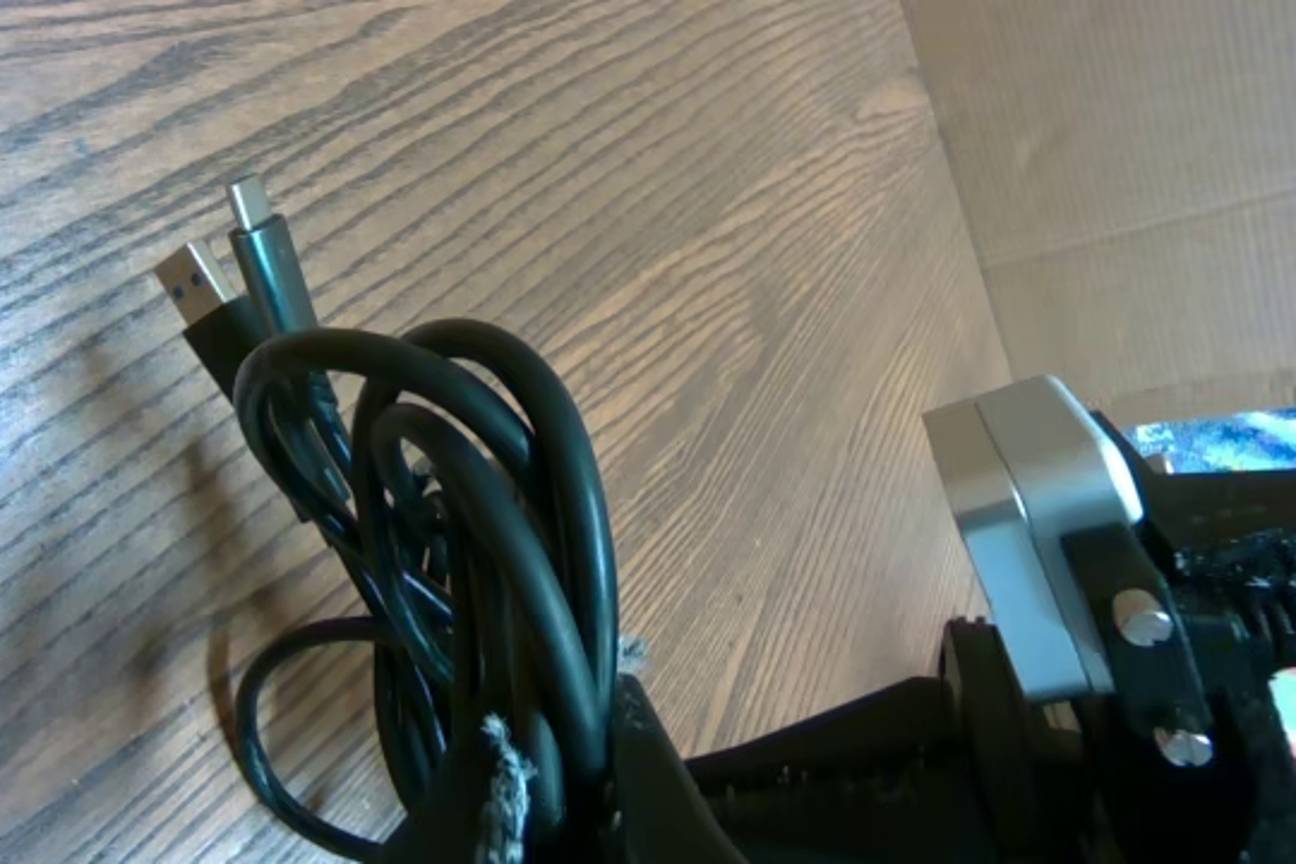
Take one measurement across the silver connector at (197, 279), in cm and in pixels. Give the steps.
Real span ≈ 1.1 cm
Edges: (169, 297), (220, 265)
Apparent span = √((220 - 169)² + (297 - 265)²) = 60 px
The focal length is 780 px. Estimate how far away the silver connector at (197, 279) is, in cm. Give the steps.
Distance = focal length × real span / apparent span = 780 × 1.1 / 60 = 14.3 cm
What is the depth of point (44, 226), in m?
0.163
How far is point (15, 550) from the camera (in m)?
0.150
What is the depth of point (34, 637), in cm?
15.0
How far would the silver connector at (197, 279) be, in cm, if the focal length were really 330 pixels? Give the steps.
Distance = focal length × real span / apparent span = 330 × 1.1 / 60 = 6.1 cm
